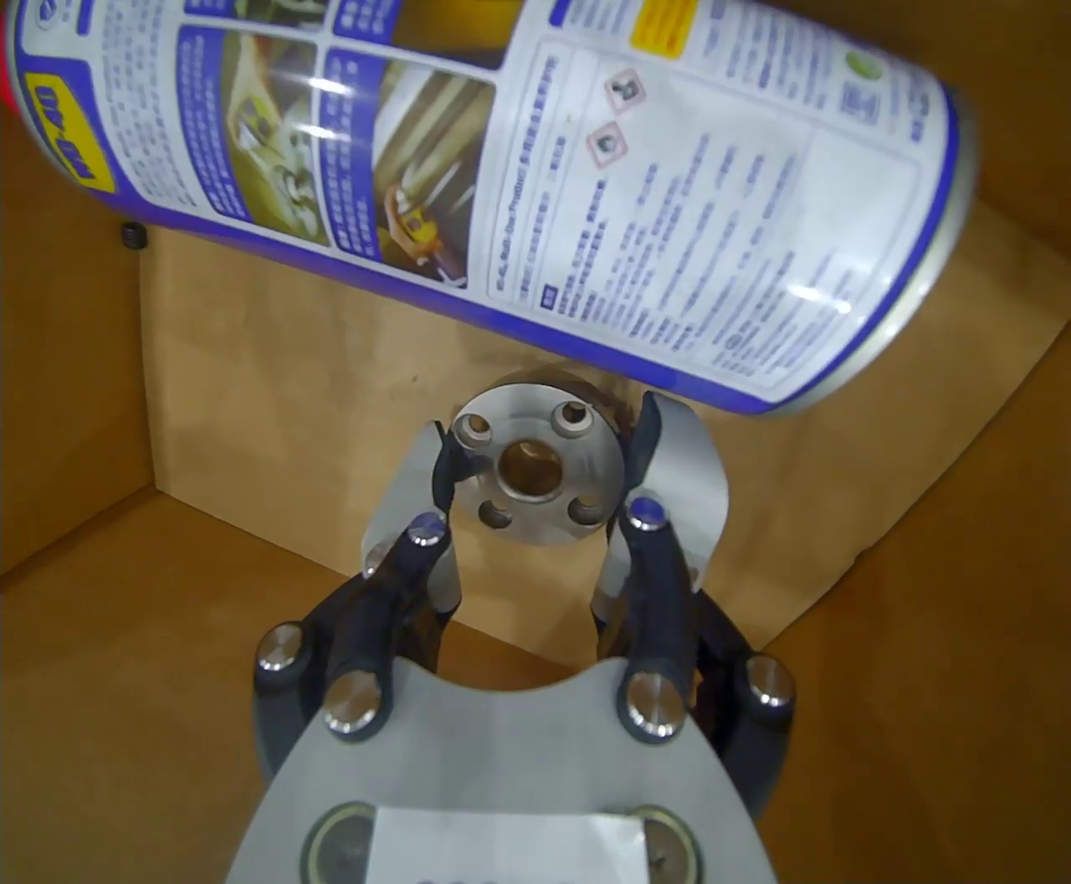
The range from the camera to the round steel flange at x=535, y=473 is 11.0 cm.
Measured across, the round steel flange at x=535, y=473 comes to 3.8 cm.
